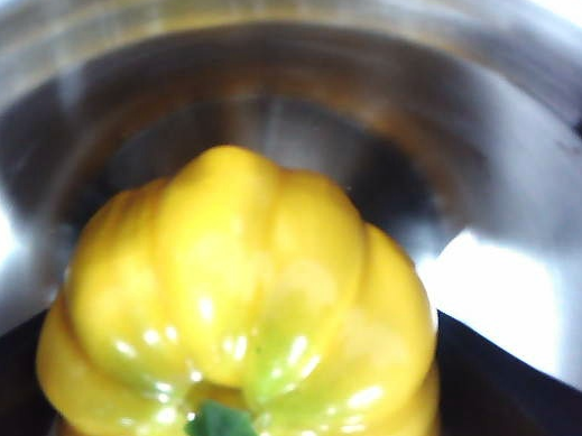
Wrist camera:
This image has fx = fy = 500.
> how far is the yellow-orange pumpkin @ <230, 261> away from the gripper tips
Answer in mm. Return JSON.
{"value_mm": 55}
